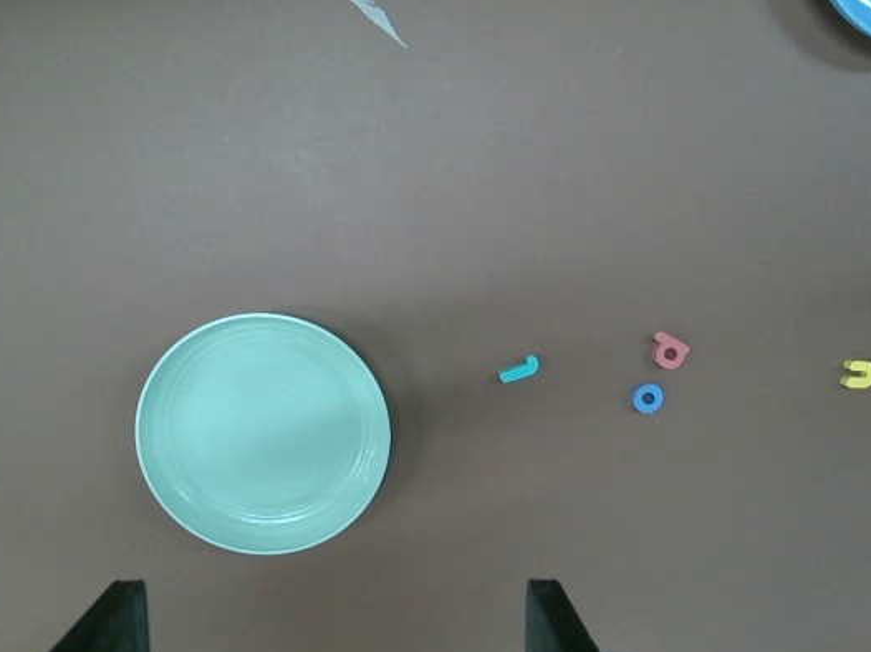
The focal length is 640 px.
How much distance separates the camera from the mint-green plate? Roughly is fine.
52 cm
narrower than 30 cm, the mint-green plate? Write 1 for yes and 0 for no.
1
